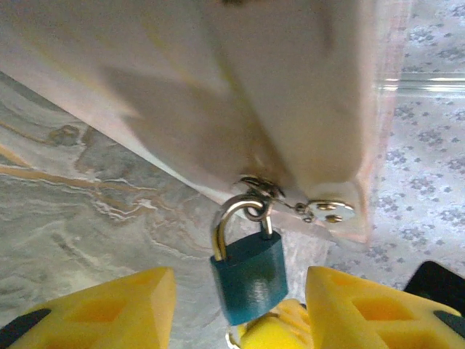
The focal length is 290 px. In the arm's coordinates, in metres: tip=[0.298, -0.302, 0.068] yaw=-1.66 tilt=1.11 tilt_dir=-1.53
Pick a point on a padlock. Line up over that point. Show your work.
Padlock: pixel (248, 273)
Where the gripper would land: (240, 282)
Offset right in the image ≈ 0.001 m
Offset up in the image ≈ 0.005 m
Image right, in the arm's axes = (cos(yaw), sin(yaw)) = (cos(-1.66), sin(-1.66)) = (-0.089, -0.996)
Image up, in the arm's axes = (-sin(yaw), cos(yaw)) = (0.996, -0.089)
Move = offset right · image right + offset up · image up = 0.001 · (-0.089, -0.996) + 0.005 · (0.996, -0.089) = (0.005, -0.001) m
Goal = tip + move = (0.298, -0.302) + (0.005, -0.001) = (0.303, -0.303) m
Distance to move = √(0.005² + (-0.001)²) = 0.005 m
Lined up before moving (within 0.02 m)? 0.005 < 0.02, so yes
